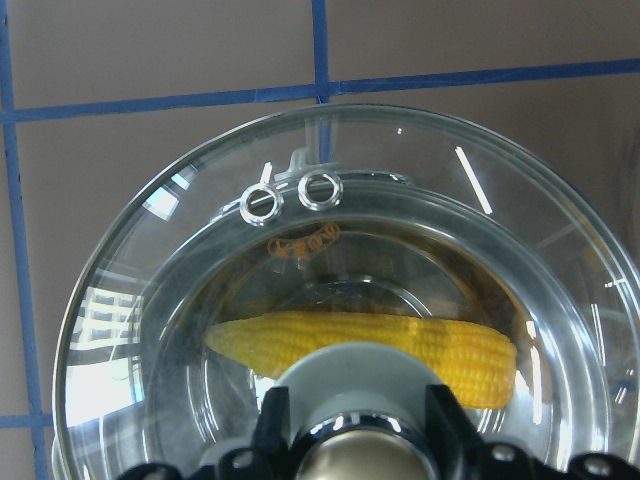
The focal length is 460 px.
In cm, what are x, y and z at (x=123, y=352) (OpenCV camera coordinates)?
(-9.4, 5.4, 21.4)

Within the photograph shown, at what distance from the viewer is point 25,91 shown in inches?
13.78

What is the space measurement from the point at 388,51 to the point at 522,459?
0.979 feet

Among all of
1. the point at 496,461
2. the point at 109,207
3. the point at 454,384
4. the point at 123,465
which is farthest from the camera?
the point at 109,207

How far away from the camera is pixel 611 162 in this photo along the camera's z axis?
1.100 ft

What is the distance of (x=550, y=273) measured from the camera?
0.209 metres

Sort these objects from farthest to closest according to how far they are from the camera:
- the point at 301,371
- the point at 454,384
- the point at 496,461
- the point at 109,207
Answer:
the point at 109,207 > the point at 454,384 > the point at 301,371 > the point at 496,461

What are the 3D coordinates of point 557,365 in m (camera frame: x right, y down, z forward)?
(0.111, 0.062, 0.221)

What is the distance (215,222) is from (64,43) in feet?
0.797

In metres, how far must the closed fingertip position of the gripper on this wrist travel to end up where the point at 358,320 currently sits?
0.105

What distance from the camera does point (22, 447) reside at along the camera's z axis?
361 millimetres

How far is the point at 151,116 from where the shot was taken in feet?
1.139

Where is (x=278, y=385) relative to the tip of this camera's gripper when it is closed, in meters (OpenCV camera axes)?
(-0.027, -0.010, -0.004)

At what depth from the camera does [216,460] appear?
4.35 inches

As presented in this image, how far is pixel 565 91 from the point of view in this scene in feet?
1.099

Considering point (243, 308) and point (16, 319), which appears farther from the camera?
point (16, 319)

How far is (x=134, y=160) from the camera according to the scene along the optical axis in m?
0.349

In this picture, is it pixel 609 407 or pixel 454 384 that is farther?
pixel 454 384

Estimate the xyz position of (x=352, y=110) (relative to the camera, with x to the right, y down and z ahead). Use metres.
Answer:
(0.011, -0.054, 0.198)

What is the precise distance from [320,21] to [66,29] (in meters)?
0.192

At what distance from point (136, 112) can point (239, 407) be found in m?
0.227

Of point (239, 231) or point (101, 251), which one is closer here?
point (101, 251)

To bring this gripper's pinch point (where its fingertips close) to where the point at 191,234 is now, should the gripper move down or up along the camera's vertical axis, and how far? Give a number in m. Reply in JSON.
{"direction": "up", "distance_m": 0.061}

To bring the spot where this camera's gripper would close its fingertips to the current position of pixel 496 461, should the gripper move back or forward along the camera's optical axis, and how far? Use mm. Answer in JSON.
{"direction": "back", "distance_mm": 53}

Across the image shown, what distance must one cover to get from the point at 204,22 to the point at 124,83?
0.248 feet

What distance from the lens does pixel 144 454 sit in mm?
232

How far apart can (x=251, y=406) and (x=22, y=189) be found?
0.245 meters
